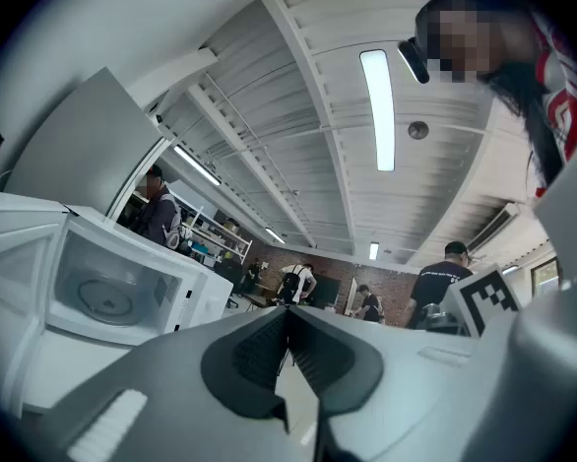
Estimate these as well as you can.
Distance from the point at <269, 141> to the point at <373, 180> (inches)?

61.6 inches

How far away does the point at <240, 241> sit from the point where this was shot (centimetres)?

415.6 centimetres

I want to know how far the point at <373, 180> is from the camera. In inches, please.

77.1 inches

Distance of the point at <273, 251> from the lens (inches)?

197.3 inches

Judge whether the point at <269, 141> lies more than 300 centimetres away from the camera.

nope

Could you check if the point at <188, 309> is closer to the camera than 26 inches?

yep

